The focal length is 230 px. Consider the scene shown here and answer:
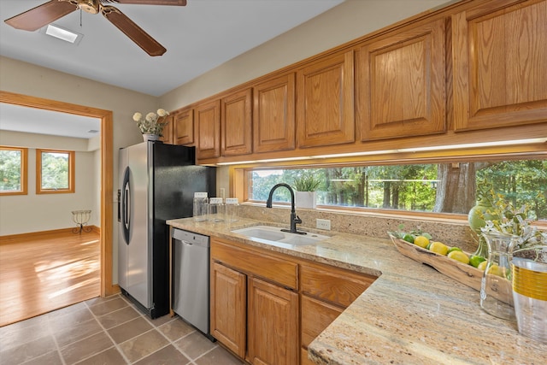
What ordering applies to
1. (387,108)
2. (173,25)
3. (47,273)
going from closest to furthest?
(387,108)
(173,25)
(47,273)

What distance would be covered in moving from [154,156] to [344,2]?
205 centimetres

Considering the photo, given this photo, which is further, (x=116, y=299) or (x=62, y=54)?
(x=116, y=299)

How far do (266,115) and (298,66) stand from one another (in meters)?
0.45

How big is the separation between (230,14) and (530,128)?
189cm

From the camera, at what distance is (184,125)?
2.82 metres

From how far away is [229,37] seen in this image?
6.58 ft

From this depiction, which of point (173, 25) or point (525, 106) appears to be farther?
point (173, 25)

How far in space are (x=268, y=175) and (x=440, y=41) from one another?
67.1 inches

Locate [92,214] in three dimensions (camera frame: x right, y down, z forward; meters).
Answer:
(-4.92, 0.88, 6.31)

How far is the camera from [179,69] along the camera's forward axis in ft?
8.49

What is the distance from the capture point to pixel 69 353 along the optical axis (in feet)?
5.95

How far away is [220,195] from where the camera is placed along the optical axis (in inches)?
108

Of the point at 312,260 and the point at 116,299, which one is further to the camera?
the point at 116,299

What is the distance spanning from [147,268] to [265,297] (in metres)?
1.43

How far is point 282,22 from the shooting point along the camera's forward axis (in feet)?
5.99

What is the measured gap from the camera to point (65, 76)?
264 cm

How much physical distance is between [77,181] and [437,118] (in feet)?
25.7

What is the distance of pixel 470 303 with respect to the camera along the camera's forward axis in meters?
0.78

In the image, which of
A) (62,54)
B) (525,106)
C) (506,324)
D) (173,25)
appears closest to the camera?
(506,324)

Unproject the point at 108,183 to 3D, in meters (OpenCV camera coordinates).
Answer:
(-2.06, 0.01, 2.90)

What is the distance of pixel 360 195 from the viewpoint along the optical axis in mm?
1851

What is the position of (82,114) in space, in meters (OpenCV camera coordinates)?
(-2.30, -0.82, 2.79)
